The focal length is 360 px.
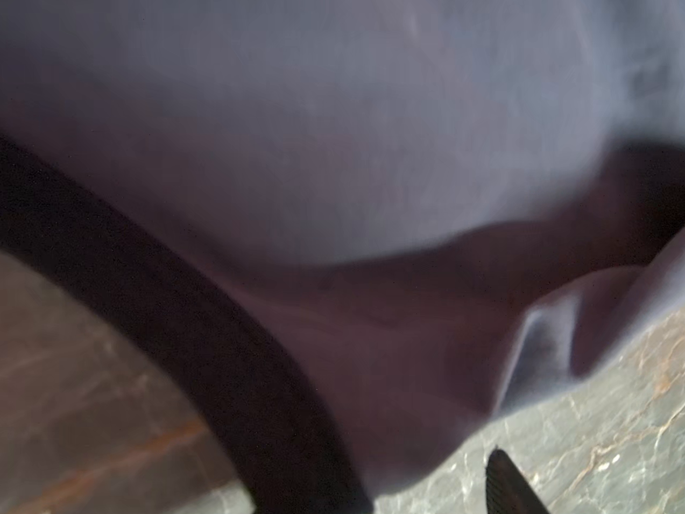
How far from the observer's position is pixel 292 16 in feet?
0.256

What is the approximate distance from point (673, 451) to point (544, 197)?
17.7 centimetres

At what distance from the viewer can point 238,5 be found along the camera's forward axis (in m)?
0.076

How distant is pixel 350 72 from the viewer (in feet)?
0.270

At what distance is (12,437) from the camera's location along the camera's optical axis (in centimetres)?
8.8

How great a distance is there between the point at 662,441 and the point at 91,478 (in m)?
0.234

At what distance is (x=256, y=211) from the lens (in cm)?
8.8

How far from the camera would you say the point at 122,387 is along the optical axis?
0.297ft

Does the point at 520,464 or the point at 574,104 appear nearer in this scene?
the point at 574,104

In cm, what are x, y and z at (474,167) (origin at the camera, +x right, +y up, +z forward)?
(3.5, 2.2, 9.2)

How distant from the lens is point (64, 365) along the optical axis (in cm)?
8.7

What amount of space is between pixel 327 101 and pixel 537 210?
0.065 meters

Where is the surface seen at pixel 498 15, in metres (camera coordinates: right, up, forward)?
(0.038, 0.055, 0.083)

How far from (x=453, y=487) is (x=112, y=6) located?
155 mm

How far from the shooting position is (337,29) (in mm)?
80

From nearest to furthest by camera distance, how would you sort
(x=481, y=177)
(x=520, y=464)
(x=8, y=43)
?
1. (x=8, y=43)
2. (x=481, y=177)
3. (x=520, y=464)

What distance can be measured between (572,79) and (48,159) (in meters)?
0.121

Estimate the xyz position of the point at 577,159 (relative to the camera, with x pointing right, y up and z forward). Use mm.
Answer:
(69, 27, 97)

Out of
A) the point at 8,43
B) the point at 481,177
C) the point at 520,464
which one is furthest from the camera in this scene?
the point at 520,464

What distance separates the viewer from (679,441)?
0.541 feet

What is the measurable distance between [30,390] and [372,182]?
0.274ft

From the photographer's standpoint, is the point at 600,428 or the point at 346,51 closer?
the point at 346,51
